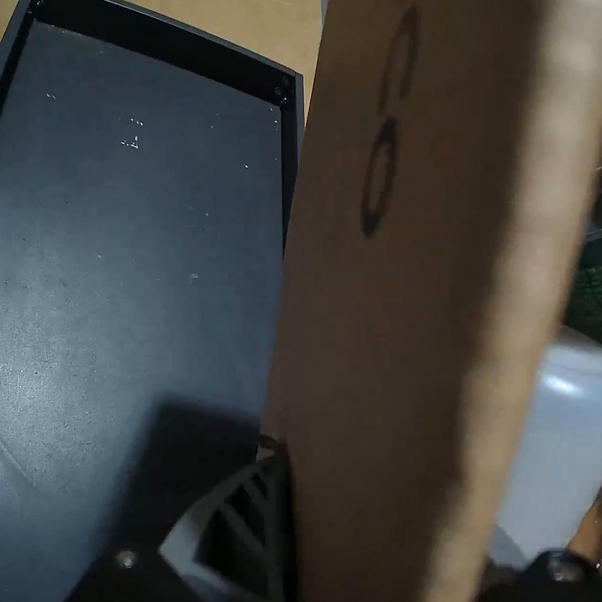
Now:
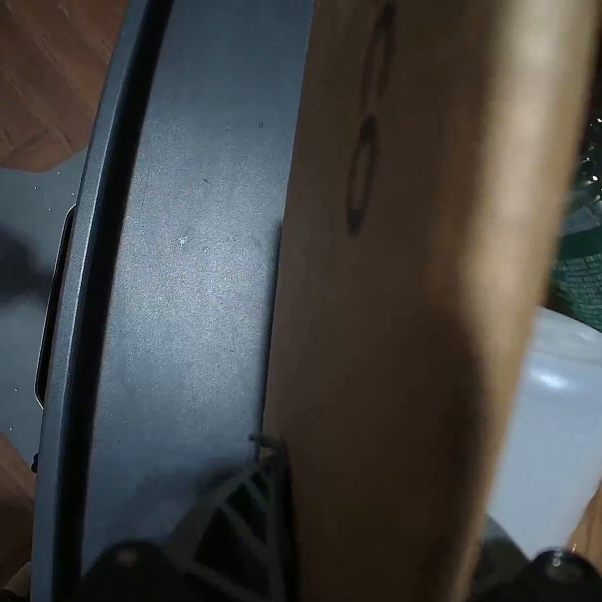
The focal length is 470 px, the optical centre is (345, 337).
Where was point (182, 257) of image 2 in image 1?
[7, 292]
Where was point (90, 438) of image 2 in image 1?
out of view
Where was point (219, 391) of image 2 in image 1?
[38, 390]
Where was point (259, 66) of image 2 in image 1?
[65, 159]
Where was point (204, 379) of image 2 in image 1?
[26, 381]
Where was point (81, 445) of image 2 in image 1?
out of view
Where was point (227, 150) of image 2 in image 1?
[41, 216]
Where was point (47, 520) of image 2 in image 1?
out of view
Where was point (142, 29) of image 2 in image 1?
out of view
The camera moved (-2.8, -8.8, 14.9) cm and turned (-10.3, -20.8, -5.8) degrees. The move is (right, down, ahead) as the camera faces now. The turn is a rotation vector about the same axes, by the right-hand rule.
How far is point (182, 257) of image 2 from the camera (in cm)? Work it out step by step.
In image 1: (7, 292)
Lens distortion: too large to triangulate
Depth: about 31.3 cm
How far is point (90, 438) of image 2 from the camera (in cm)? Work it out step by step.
In image 1: out of view, so can't triangulate
Depth: about 28.4 cm
